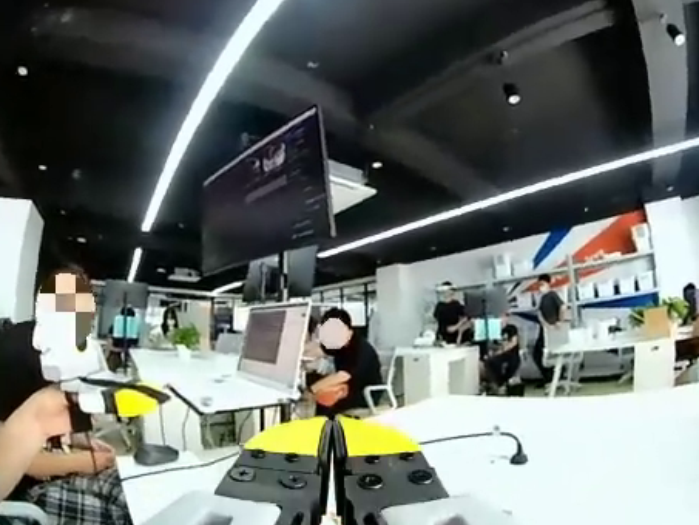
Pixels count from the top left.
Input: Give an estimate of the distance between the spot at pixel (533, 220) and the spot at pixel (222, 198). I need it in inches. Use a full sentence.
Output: The Euclidean distance from the spot at pixel (533, 220) to the spot at pixel (222, 198) measures 206.9in.
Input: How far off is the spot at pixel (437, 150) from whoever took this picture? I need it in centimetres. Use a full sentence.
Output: The camera is separated from the spot at pixel (437, 150) by 349.7cm.
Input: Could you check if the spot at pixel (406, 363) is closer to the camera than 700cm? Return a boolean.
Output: True
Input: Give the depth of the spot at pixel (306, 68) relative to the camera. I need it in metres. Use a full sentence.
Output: Along the camera's viewing axis, the spot at pixel (306, 68) is 2.457m out.
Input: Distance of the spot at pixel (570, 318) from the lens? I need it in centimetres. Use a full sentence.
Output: The spot at pixel (570, 318) lies at roughly 409.3cm from the camera.
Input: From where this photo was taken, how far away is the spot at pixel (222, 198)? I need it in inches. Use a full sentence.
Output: The distance from the camera to the spot at pixel (222, 198) is 40.8in.
